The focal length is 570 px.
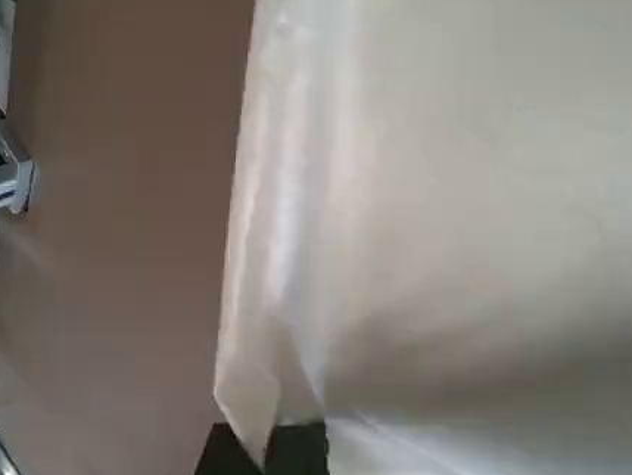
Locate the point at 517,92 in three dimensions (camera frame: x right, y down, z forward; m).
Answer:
(0.046, -0.033, 0.132)

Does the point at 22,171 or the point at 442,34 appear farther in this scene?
the point at 22,171

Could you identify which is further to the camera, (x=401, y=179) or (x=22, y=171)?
(x=22, y=171)

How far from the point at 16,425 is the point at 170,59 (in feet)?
3.196

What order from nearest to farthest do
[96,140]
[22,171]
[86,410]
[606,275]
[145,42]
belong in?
[606,275]
[145,42]
[96,140]
[22,171]
[86,410]

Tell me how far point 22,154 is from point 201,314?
19.6 centimetres

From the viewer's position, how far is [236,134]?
23.0 cm

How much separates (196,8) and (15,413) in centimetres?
94.4

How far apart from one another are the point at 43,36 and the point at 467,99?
0.263 meters

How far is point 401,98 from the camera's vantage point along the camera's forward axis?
149 mm

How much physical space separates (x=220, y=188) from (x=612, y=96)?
0.167 meters

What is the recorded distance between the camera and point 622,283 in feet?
0.431

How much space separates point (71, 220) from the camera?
15.49 inches

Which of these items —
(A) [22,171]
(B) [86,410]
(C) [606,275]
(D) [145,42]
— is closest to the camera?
(C) [606,275]

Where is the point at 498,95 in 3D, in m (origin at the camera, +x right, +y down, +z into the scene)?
(0.042, -0.033, 0.135)

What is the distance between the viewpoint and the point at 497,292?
14.8 centimetres

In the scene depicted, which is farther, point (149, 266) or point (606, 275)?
point (149, 266)

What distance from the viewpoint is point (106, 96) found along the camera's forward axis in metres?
0.290

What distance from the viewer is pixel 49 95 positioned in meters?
0.338

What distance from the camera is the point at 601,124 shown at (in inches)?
4.88

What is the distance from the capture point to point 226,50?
21.4cm

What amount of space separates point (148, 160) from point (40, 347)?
1.408 feet

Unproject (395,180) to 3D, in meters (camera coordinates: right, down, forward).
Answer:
(0.022, -0.015, 0.157)
